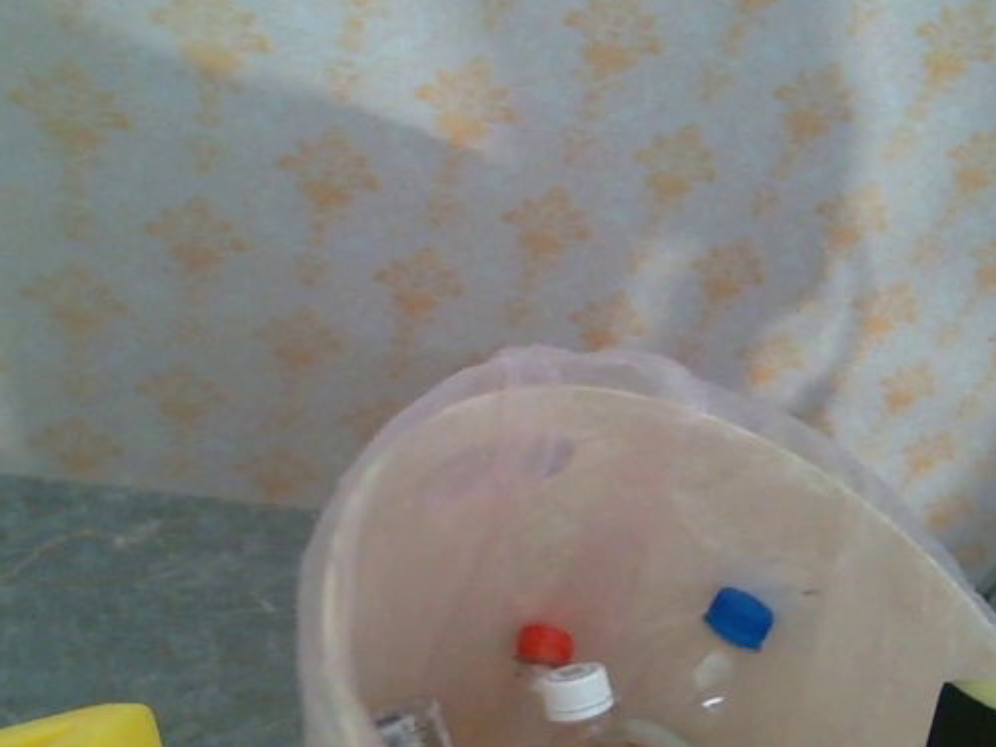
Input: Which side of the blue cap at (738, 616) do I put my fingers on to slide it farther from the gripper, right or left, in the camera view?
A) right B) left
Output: B)
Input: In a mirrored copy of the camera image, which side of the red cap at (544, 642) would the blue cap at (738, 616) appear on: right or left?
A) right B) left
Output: B)
